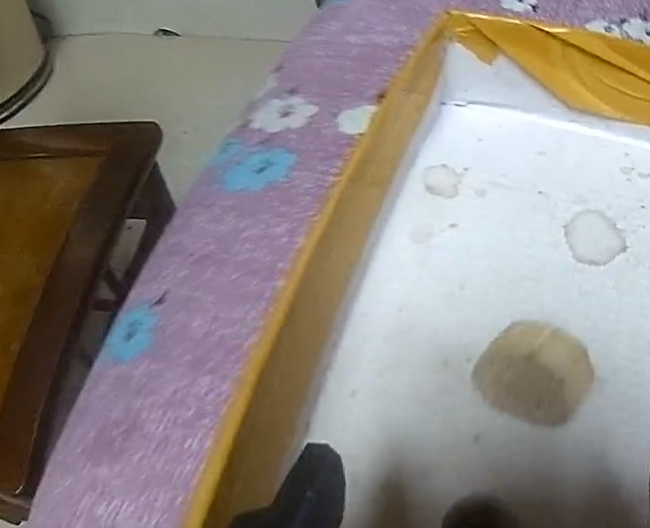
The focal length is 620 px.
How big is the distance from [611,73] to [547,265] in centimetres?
8.2

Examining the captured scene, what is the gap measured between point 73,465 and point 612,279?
17.6cm

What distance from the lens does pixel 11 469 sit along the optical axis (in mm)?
456

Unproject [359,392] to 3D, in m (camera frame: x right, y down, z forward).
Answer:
(0.009, 0.035, 0.168)

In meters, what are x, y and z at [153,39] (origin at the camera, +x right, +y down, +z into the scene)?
(-0.533, -0.643, 1.670)

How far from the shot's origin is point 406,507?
0.482 feet

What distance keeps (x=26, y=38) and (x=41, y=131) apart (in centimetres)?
109.4

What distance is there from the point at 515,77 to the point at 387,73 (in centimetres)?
5.4

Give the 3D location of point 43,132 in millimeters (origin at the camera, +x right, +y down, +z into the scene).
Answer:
(-364, -162, 705)

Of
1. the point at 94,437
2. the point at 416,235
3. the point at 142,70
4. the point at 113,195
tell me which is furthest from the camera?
the point at 142,70

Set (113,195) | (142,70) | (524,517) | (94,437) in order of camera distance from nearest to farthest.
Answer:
(524,517) → (94,437) → (113,195) → (142,70)

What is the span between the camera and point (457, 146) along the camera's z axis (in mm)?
220

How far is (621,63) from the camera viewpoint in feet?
0.645

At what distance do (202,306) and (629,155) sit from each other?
163 mm

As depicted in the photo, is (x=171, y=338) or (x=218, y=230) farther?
(x=218, y=230)

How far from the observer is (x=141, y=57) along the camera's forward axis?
5.338 feet

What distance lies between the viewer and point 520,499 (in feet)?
0.472

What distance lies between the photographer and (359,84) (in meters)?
0.240

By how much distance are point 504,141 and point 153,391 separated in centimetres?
15.1

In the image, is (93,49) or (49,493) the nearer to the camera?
(49,493)

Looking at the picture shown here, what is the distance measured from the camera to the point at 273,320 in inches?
5.45

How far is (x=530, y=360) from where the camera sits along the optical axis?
0.466 ft

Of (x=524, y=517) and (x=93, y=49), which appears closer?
(x=524, y=517)
